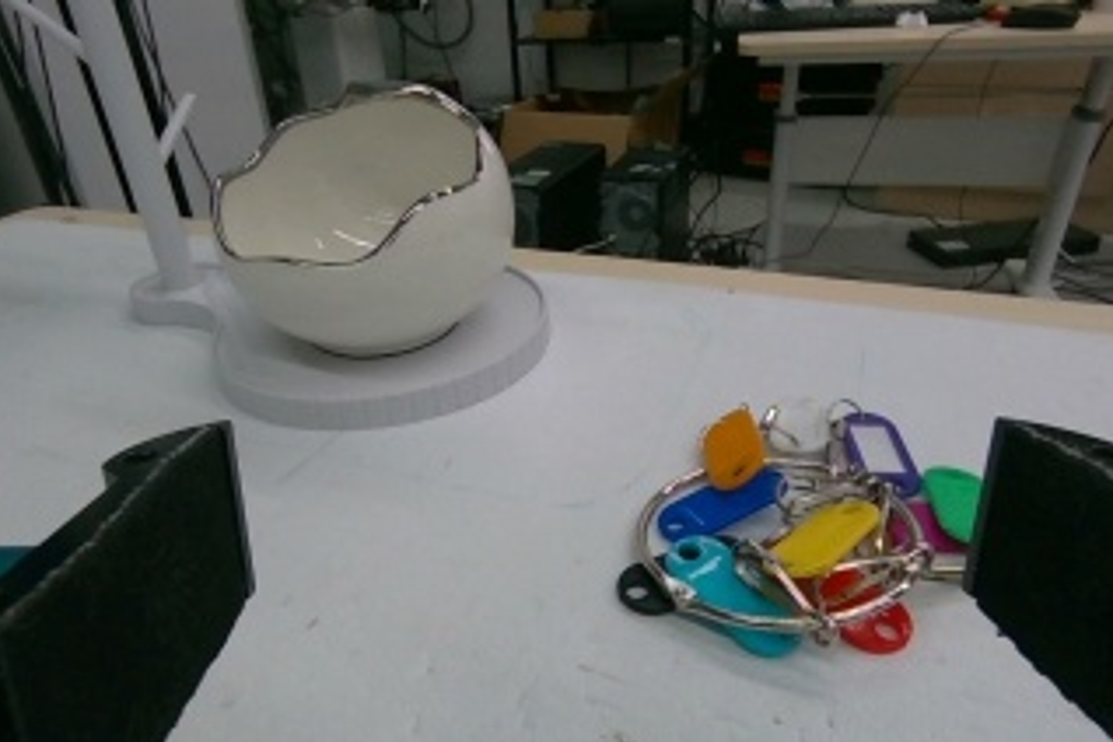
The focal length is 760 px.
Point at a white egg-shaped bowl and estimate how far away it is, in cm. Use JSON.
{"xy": [362, 215], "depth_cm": 39.0}
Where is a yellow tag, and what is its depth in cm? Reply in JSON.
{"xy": [841, 523], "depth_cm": 23.0}
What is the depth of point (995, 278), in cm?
187.0
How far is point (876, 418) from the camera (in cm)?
29.8
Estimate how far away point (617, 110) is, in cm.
269.4
